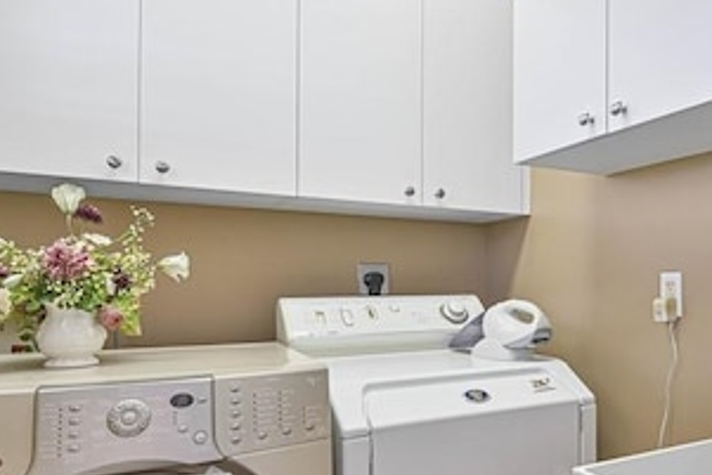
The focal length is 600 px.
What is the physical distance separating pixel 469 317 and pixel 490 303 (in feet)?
1.13

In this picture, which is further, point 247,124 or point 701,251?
point 247,124

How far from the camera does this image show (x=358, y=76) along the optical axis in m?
1.99

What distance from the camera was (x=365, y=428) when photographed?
1.35 m

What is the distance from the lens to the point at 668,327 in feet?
5.16

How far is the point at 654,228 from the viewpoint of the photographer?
5.41 feet

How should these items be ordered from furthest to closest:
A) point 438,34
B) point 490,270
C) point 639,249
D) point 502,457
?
point 490,270, point 438,34, point 639,249, point 502,457

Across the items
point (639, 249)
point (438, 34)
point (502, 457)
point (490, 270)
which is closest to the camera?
point (502, 457)

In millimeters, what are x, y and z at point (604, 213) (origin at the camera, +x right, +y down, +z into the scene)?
(808, -80, 1849)

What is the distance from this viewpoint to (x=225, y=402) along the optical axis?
128cm

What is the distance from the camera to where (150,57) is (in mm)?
1815

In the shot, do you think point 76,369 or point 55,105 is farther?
point 55,105

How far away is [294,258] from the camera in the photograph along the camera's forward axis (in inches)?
89.1

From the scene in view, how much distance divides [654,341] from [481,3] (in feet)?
4.27

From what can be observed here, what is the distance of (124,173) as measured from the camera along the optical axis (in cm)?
178

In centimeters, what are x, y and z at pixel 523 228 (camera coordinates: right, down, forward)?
(65, -4, 225)

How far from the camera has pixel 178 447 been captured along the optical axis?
4.07 ft

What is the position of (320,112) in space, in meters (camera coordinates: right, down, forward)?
(-0.08, -0.37, 1.95)

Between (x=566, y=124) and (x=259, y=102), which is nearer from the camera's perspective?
(x=566, y=124)

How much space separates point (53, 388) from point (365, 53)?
1.30 meters

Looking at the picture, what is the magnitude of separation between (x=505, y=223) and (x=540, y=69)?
88 centimetres

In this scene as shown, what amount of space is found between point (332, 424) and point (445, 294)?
3.64ft

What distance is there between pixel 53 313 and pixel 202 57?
2.55 feet
